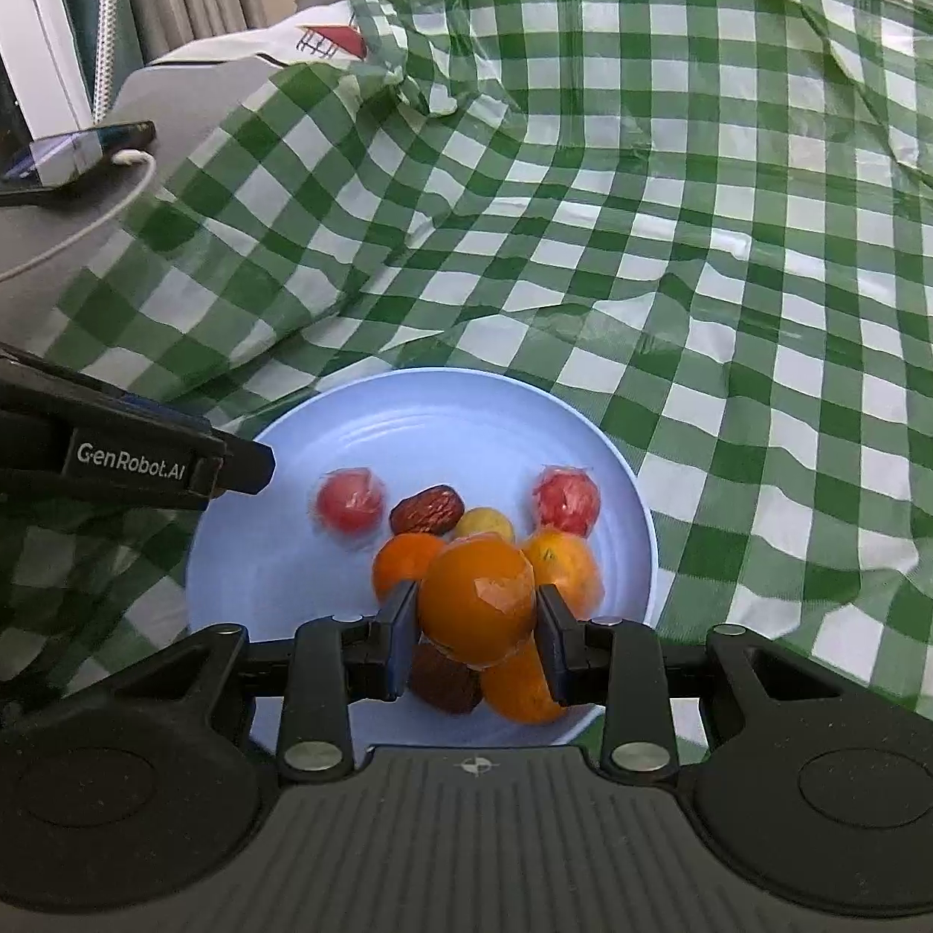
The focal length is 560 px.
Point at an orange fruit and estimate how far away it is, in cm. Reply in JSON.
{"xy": [476, 589], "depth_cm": 12.9}
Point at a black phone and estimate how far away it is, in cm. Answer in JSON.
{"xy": [47, 169], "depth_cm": 22.0}
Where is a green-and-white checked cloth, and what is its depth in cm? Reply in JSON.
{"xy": [766, 216], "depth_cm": 37.3}
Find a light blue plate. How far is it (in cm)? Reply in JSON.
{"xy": [481, 434], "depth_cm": 27.6}
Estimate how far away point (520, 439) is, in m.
0.270
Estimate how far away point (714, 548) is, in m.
0.235
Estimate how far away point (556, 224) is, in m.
0.404
